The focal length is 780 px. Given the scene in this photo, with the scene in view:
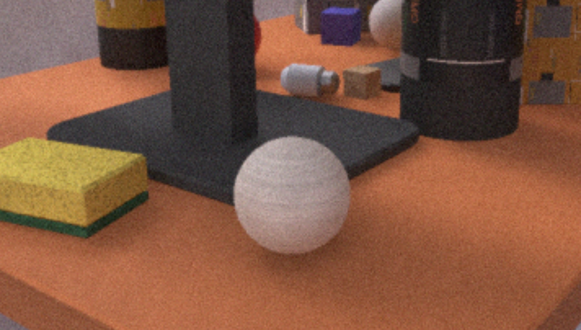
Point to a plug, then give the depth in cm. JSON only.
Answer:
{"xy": [309, 80], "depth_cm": 63.6}

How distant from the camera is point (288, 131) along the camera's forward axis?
0.54 metres

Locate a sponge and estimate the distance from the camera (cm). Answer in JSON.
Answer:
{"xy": [54, 187], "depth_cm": 40.8}

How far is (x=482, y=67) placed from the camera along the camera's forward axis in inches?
20.45

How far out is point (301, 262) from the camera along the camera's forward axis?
381 mm

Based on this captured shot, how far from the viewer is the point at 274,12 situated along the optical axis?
147.4 centimetres

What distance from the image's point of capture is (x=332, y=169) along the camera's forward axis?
36.8cm

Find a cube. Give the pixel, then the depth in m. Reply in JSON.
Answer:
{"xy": [341, 26], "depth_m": 0.825}

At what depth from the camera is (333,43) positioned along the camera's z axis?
834 mm

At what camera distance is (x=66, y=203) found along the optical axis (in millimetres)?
408
